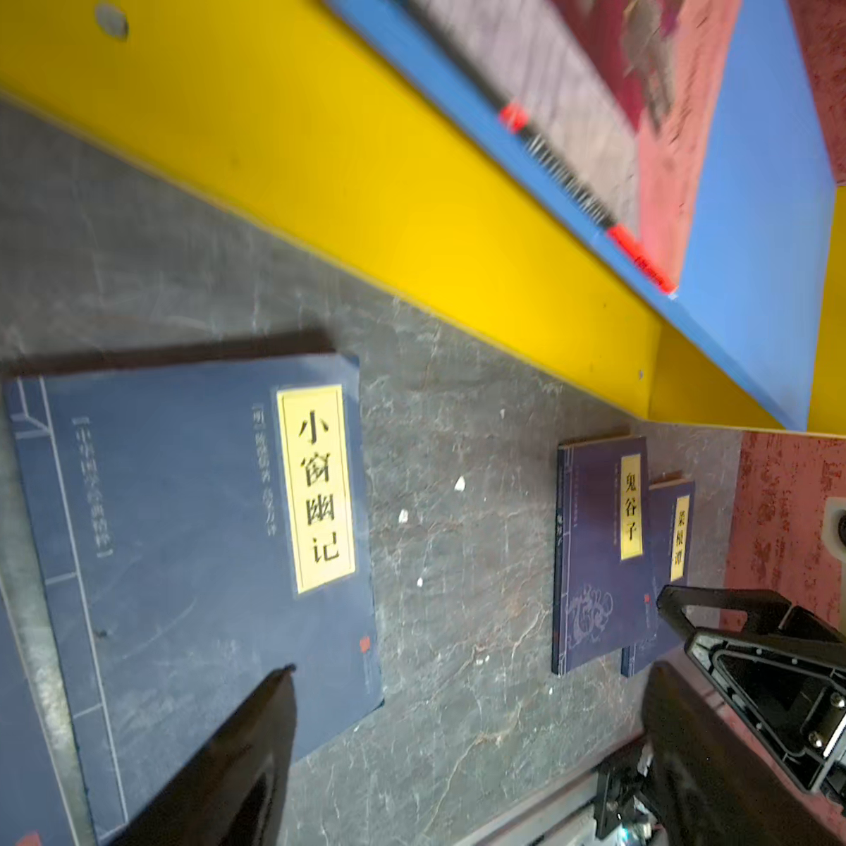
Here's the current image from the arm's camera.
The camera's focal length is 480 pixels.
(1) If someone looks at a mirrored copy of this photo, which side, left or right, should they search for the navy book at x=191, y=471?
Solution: right
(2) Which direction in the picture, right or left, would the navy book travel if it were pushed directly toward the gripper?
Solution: right
